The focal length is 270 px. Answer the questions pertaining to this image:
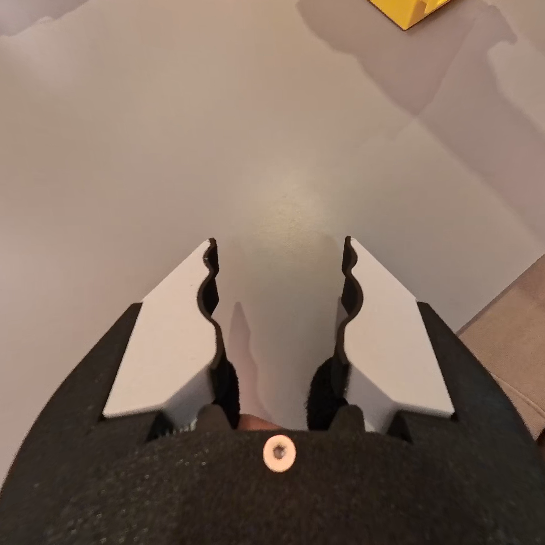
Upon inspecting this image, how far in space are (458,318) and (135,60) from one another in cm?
37.0

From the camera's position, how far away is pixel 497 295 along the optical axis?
0.187m

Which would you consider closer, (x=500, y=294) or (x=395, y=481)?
(x=395, y=481)

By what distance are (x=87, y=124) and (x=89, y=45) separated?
9.7cm

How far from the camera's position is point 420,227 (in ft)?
0.657

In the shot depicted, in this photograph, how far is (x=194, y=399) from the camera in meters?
0.068

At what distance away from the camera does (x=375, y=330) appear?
8.0 cm

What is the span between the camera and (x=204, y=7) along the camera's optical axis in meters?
0.272

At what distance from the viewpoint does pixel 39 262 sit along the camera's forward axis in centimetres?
22.9

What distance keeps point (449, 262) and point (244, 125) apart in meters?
0.204

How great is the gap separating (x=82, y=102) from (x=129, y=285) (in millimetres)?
193

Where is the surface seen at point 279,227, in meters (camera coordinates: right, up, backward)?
(0.007, 0.036, -0.213)

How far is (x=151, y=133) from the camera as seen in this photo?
246 mm

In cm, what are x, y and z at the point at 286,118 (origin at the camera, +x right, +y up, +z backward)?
(1.3, 13.7, -23.4)

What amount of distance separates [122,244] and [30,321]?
0.091 m

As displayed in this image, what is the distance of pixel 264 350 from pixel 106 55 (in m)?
0.327

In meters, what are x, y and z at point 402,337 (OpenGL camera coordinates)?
(0.039, -0.019, -0.077)

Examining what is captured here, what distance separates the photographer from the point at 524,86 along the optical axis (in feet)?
0.704

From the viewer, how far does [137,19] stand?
10.96 inches
